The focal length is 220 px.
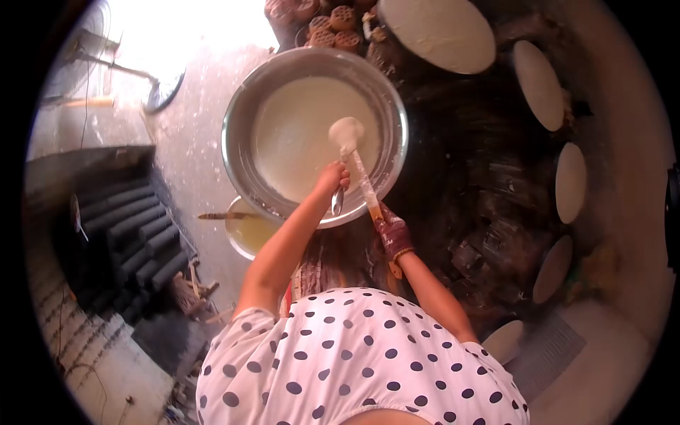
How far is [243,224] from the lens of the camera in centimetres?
75.7

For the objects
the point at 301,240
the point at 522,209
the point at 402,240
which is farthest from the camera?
the point at 522,209

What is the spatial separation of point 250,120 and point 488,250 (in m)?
1.362

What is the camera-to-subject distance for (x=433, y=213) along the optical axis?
1691 mm

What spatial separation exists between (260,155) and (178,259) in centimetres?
145.8

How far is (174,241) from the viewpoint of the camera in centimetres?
134.6

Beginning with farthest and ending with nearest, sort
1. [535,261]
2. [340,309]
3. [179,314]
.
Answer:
[179,314]
[535,261]
[340,309]

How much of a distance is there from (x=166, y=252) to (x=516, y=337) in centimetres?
252.2

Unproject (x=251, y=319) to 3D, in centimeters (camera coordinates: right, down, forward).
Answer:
(-14.0, 14.1, 25.5)

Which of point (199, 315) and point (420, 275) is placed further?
point (199, 315)

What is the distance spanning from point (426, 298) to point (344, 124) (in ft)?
1.661

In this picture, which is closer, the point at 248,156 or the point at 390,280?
the point at 248,156

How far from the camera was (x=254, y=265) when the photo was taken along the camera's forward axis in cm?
35.8

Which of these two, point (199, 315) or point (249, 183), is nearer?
point (249, 183)

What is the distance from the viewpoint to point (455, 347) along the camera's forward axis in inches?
10.43

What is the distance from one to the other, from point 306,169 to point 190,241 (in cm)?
141.3

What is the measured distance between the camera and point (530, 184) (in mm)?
785

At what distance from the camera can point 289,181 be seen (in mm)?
758

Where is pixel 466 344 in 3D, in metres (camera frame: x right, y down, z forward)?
(0.201, 0.223, 0.294)

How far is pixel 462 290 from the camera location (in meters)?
1.105

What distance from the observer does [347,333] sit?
269 millimetres

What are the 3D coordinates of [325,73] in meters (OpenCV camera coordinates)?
(-0.092, -0.501, 0.626)

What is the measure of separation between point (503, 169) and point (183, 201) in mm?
2201
